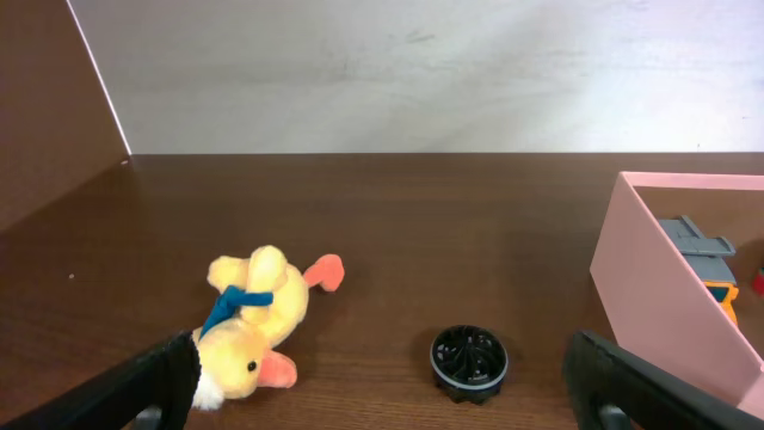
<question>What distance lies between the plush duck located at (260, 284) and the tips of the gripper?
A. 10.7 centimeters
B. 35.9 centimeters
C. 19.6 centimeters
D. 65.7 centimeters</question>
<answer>C</answer>
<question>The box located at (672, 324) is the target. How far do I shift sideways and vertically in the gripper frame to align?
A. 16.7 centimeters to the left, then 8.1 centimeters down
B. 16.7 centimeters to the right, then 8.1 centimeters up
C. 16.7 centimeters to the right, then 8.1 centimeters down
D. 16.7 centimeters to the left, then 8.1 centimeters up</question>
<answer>C</answer>
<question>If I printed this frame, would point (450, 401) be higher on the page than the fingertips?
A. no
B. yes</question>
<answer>A</answer>
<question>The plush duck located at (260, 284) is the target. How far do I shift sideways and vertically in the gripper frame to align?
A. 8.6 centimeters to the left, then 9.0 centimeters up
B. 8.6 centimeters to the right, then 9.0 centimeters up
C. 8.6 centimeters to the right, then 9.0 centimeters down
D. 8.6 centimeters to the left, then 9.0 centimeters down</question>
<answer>D</answer>
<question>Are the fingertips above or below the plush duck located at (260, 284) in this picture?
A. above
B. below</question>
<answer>B</answer>
